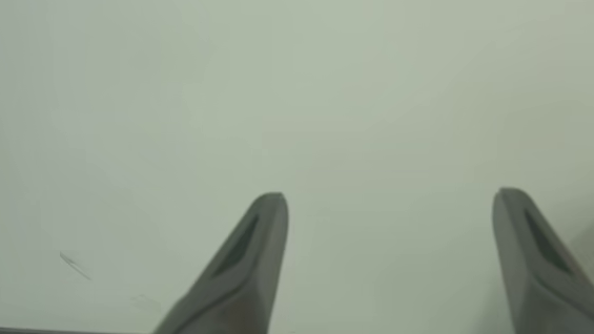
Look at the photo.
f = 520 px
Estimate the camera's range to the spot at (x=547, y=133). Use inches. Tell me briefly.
The z-distance from the camera to the spot at (x=547, y=133) is 18 in.
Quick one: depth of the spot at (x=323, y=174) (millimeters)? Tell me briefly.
The spot at (x=323, y=174) appears at a camera distance of 526 mm.
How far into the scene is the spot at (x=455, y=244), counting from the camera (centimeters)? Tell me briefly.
The spot at (x=455, y=244) is at a depth of 53 cm.
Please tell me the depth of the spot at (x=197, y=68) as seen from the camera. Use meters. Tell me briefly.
The camera is separated from the spot at (x=197, y=68) by 0.50 m.
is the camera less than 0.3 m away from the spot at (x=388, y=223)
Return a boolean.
false
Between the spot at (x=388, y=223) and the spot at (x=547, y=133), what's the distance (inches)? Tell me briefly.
Taking depth into account, the spot at (x=388, y=223) and the spot at (x=547, y=133) are 7 in apart.
